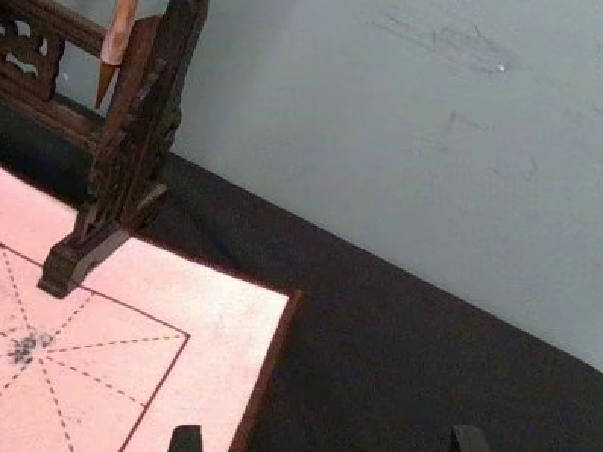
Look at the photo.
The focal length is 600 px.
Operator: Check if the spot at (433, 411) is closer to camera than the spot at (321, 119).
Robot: yes
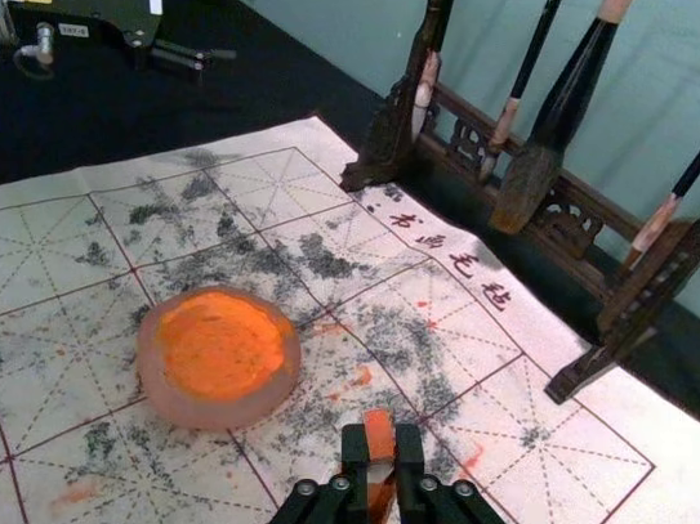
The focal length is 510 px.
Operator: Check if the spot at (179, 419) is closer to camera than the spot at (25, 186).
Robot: yes
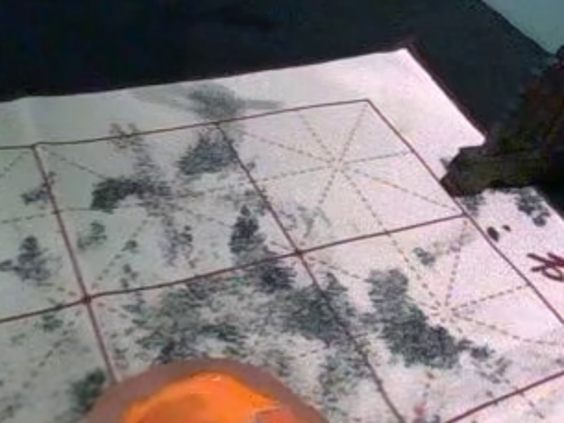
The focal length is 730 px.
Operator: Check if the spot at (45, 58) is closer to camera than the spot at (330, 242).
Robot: no
